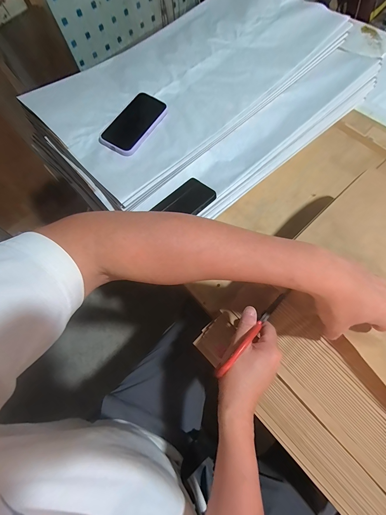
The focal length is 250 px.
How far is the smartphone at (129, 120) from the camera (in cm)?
51.2
